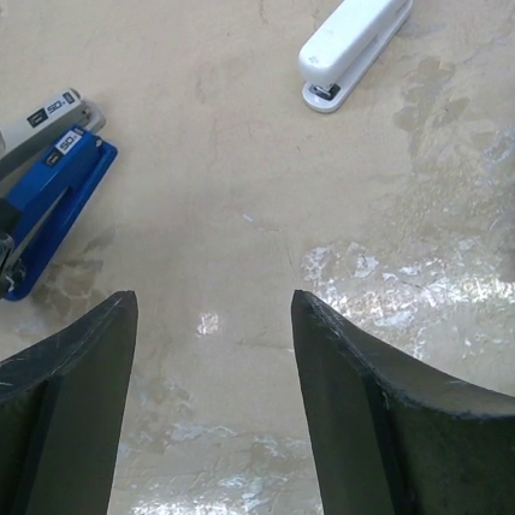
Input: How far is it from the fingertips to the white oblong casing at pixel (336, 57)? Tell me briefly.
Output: It's 21.4 cm.
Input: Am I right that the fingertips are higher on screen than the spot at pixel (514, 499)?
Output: Yes.
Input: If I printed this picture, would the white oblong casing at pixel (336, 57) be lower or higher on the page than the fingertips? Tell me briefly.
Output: The white oblong casing at pixel (336, 57) is higher in the picture.
